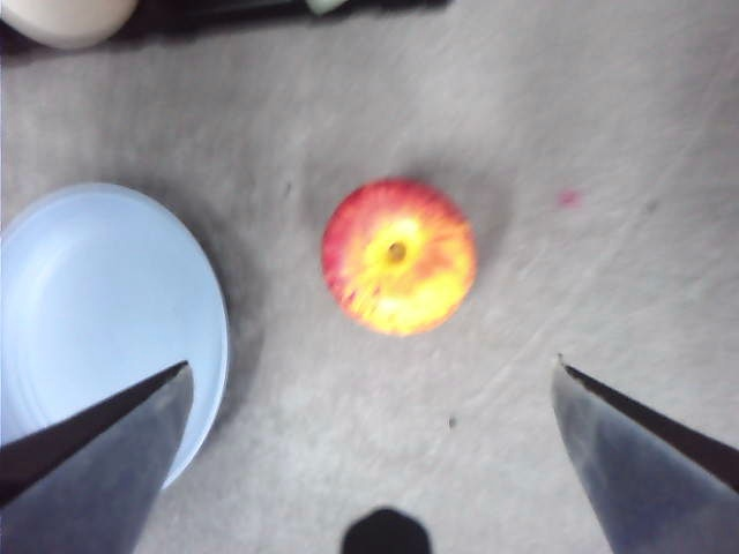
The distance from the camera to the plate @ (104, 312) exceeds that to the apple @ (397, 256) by 12.0 cm.
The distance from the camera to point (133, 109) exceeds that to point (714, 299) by 10.5 cm.
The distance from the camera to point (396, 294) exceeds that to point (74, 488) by 14.8 cm.
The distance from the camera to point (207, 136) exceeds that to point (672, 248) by 8.0 cm.
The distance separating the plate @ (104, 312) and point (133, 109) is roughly 14.0 cm.
